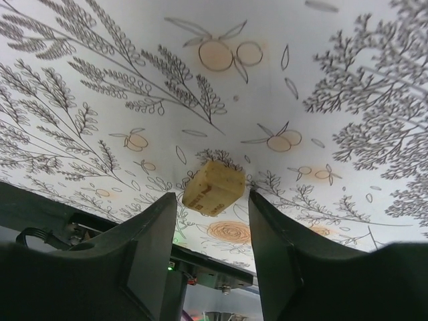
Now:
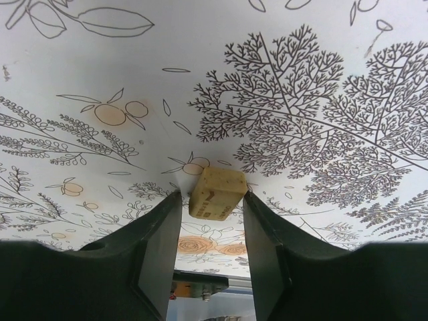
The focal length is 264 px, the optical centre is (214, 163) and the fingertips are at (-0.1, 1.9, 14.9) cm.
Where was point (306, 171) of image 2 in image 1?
[407, 172]
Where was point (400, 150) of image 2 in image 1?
out of view
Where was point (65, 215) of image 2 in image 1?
[117, 171]
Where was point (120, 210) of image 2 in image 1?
[177, 178]
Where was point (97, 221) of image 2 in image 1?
[148, 184]
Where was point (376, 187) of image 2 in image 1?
out of view
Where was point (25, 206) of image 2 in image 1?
[81, 153]
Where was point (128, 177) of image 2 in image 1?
[202, 140]
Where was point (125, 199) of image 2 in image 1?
[187, 166]
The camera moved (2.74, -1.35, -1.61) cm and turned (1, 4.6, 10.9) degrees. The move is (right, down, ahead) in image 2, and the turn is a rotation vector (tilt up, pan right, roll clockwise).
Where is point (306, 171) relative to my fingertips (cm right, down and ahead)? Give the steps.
Same point in image 1: (407, 172)
Lens distortion: small
Without the rotation = (407, 172) rotated by (-1, -4.6, -10.9) degrees = (375, 143)
Shift in x = 375 − 306 = 69 px
Pixels from centre = 375 − 214 = 161 px
Depth = (focal length × move right − pixels from centre × move ahead) ÷ shift = (264 × 2.74 − 161 × (-1.61)) ÷ 69 = (723.36 − (-259.21)) ÷ 69 = 982.57 ÷ 69 = 14.2 cm
Right of the camera = (x − centre x) × depth ÷ focal length = (306 − 214) × 14.2 ÷ 264 = 4.9 cm
Down from the camera = (y − centre y) × depth ÷ focal length = (171 − 163) × 14.2 ÷ 264 = 0.4 cm
From the fingertips = (right, down, depth) − fingertips = (4.9, 0.4, 14.2) − (-0.1, 1.9, 14.9) = (5.0, -1.5, -0.7) cm
Between the fingers? no
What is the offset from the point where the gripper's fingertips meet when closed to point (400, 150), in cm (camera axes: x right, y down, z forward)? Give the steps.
Same point in image 1: out of view, so can't triangulate
Depth by eye ≈ 12.9 cm
Right of the camera = (x − centre x) × depth ÷ focal length = (400 − 214) × 12.9 ÷ 264 = 9.1 cm
Down from the camera = (y − centre y) × depth ÷ focal length = (150 − 163) × 12.9 ÷ 264 = -0.6 cm
From the fingertips = (right, down, depth) − fingertips = (9.1, -0.6, 12.9) − (-0.1, 1.9, 14.9) = (9.2, -2.5, -2.0) cm
Between the fingers? no
